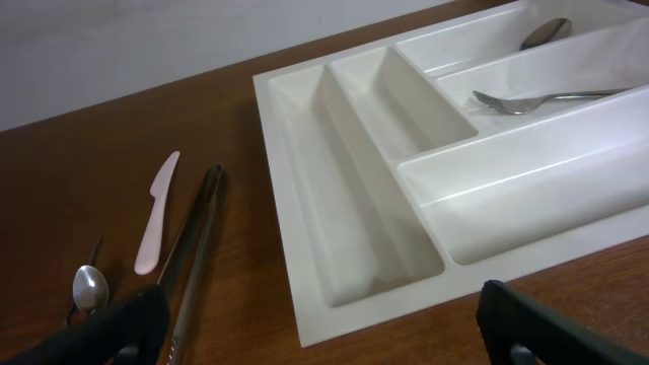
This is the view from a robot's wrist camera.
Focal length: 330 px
which farther the surface at (580,334) or the surface at (510,85) = The surface at (510,85)
distance from camera to the surface at (209,169) = 14 inches
camera-to-surface at (429,44) distance = 16 inches
closest to lens, the surface at (124,270) or the surface at (66,171) = The surface at (124,270)
the surface at (296,340) depth (from camera) = 9 inches
3D distance between the surface at (124,270) and the surface at (296,340) = 7 inches
3D dist the surface at (580,334) to the surface at (510,85) = 14 inches
distance the surface at (209,169) to the surface at (66,171) = 8 inches
